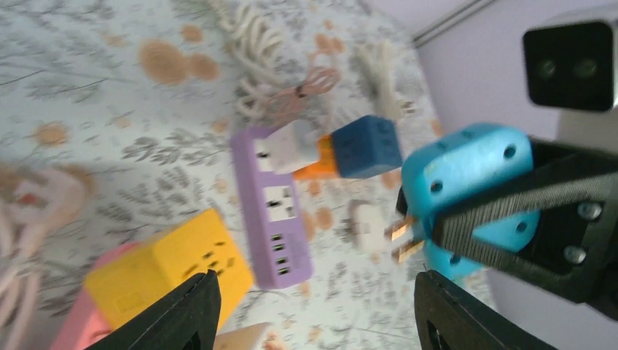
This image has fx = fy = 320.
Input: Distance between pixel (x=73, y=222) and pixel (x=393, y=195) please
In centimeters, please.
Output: approximately 42.6 cm
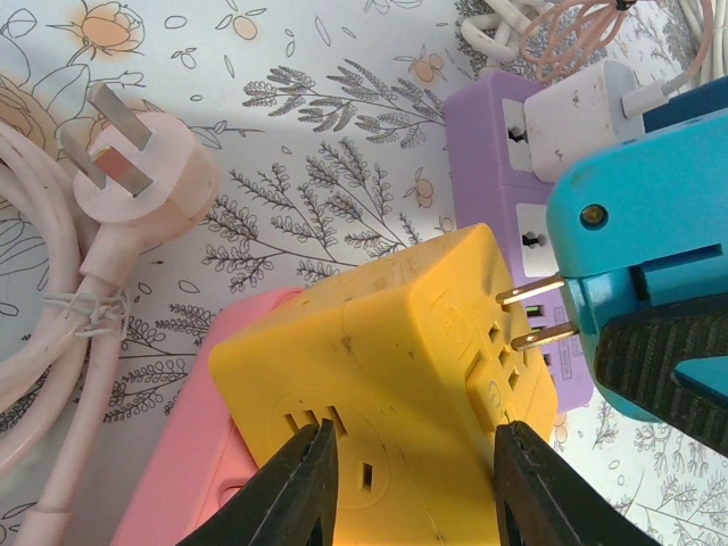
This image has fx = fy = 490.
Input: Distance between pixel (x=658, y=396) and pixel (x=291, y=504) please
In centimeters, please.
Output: approximately 7.9 cm
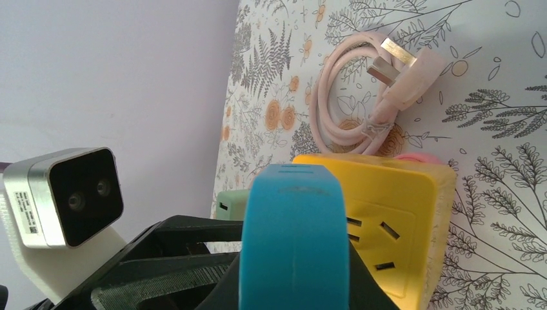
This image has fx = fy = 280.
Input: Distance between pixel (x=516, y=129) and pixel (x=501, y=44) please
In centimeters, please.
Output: approximately 4.6 cm
